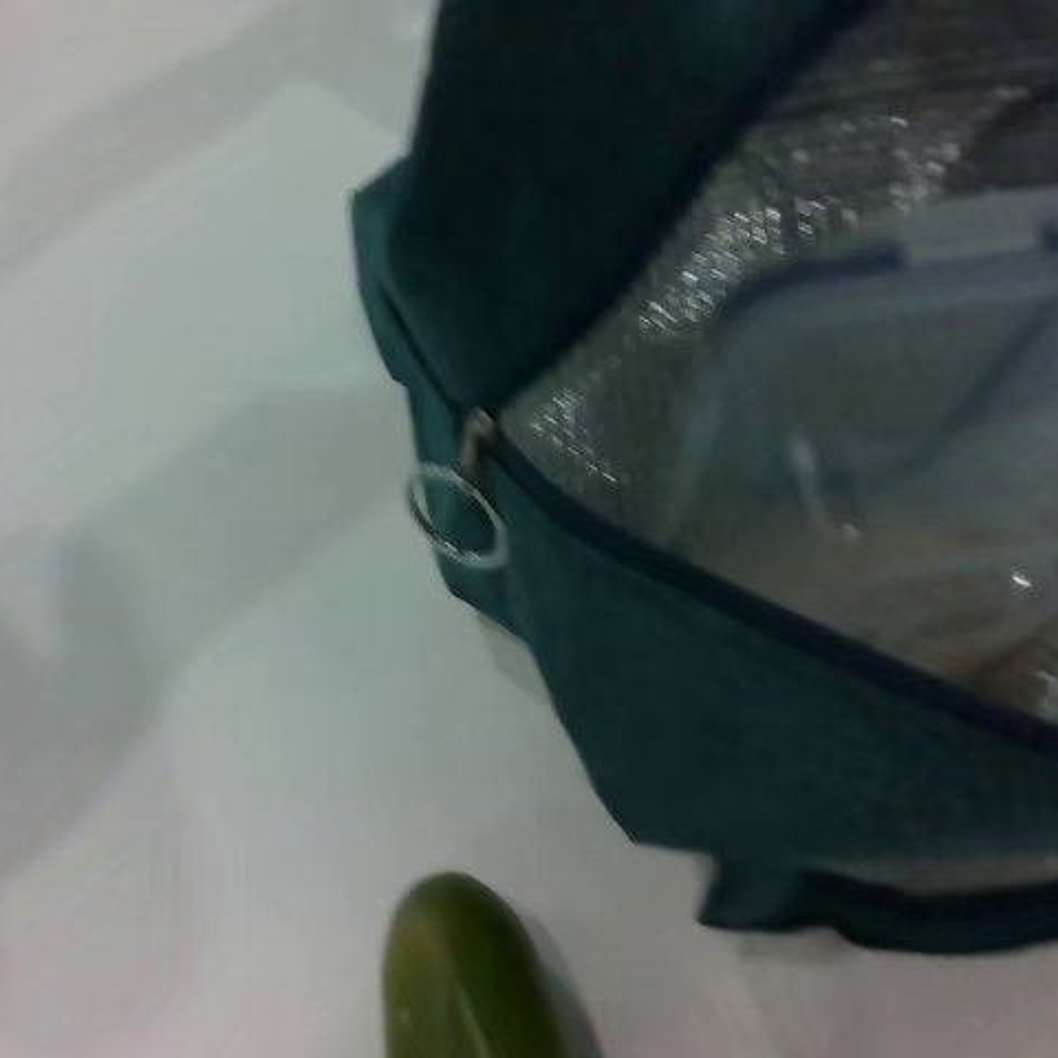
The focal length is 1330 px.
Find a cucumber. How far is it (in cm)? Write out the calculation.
Location: (466, 992)
Opposite edges: (384, 966), (541, 966)
Size in pixels = 541 - 384 = 157 px
Real size ≈ 3.6 cm
Depth = focal length · real size / size in pixels = 1330 · 3.6 / 157 = 30.5 cm
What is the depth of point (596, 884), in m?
0.34
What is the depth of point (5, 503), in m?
0.46
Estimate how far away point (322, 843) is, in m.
0.36
